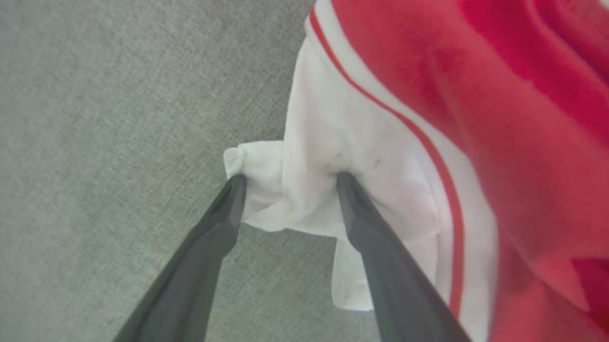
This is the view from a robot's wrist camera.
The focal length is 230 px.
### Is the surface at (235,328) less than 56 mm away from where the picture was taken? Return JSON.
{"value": false}

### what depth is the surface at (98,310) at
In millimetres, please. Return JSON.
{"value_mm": 99}

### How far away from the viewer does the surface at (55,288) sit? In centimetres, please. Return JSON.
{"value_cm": 9.6}

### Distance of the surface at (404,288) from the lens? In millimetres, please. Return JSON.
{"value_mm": 58}

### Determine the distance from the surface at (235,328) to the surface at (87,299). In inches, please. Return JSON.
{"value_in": 2.6}

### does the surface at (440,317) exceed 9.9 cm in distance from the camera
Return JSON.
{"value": false}

